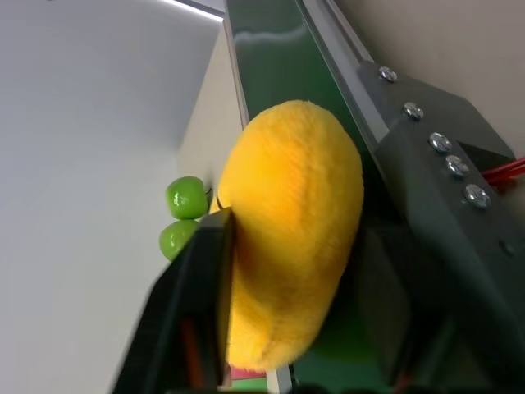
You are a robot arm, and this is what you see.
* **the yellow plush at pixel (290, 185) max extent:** 9 centimetres
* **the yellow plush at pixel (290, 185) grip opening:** 3 centimetres
